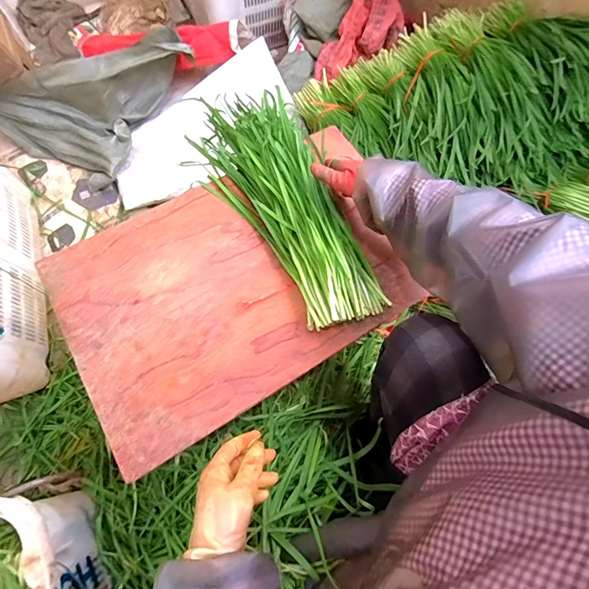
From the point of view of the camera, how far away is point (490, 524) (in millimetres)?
250

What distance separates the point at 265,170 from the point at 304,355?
1.026ft

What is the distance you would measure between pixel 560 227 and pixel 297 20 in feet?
3.802

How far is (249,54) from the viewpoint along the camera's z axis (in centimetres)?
104.9

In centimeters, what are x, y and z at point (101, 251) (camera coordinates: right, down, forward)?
(-31.9, -7.2, 60.1)

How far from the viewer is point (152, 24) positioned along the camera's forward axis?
1.281 metres

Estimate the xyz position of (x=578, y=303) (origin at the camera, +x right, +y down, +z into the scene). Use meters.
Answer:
(0.224, 0.007, 0.287)

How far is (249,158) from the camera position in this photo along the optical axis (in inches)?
25.06

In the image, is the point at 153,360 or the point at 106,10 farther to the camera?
the point at 106,10

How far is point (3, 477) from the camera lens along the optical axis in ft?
2.753

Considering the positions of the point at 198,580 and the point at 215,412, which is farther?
the point at 215,412

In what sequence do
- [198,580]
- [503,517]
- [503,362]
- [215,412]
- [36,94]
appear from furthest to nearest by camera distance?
[36,94]
[215,412]
[503,362]
[198,580]
[503,517]

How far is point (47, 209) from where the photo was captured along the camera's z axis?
1031 mm

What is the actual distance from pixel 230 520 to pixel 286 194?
17.62 inches

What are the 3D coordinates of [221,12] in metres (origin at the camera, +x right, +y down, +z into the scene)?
(-0.227, -0.877, 1.126)

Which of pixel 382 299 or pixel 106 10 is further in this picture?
pixel 106 10

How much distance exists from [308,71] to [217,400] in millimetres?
1144

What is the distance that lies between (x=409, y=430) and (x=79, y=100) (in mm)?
1306

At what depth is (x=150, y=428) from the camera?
507 millimetres

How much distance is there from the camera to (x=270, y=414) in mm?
575

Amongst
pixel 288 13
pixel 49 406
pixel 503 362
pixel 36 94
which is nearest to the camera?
pixel 503 362

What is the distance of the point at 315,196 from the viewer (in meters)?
0.577

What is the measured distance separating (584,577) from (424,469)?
0.562 ft
